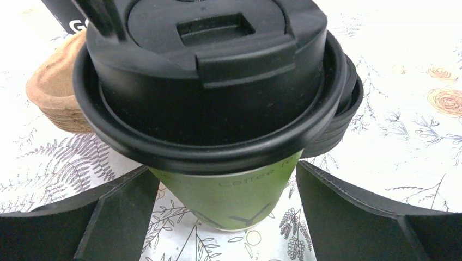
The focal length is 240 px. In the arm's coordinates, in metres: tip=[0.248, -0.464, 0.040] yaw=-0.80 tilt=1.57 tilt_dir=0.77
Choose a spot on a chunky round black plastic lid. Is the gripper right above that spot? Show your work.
Chunky round black plastic lid: pixel (212, 81)
Going straight down, the gripper lands at: (231, 183)
Error right in the picture ≈ 0.004 m
Error up in the picture ≈ -0.039 m, ignoring height (the point only appears above the landing spot because of the viewpoint)
Picture right, in the arm's axes = (cos(yaw), sin(yaw)) = (cos(-0.80), sin(-0.80)) = (0.697, -0.717)
Picture up, in the arm's axes = (-sin(yaw), cos(yaw)) = (0.717, 0.697)
Move = error right · picture right + error up · picture up = 0.004 · (0.697, -0.717) + (-0.039) · (0.717, 0.697) = (-0.025, -0.030) m
Target = tip + move = (0.248, -0.464) + (-0.025, -0.030) = (0.223, -0.494) m
Length of the move = √((-0.025)² + (-0.030)²) = 0.039 m
Lined up (within 0.02 m)? 0.039 ≥ 0.02, so no
